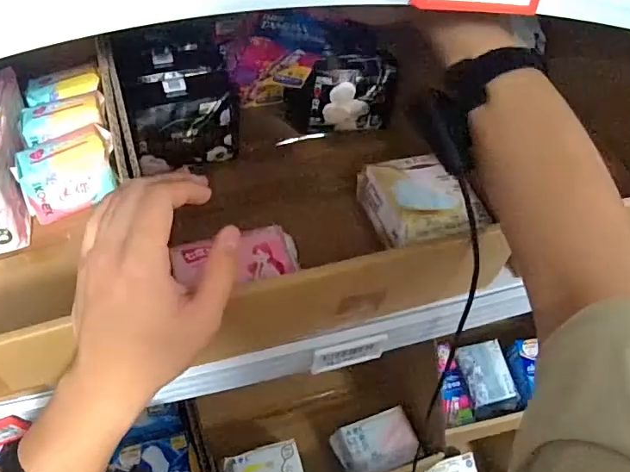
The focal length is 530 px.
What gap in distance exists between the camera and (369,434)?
27.67 inches

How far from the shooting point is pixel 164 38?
1.847 feet

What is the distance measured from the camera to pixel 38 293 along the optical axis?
0.45m

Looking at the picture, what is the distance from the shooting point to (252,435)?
74.8 centimetres

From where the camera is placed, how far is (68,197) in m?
0.48

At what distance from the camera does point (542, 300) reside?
0.31m

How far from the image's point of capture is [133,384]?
289mm

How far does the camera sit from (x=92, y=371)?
284mm

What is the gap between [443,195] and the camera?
0.48m
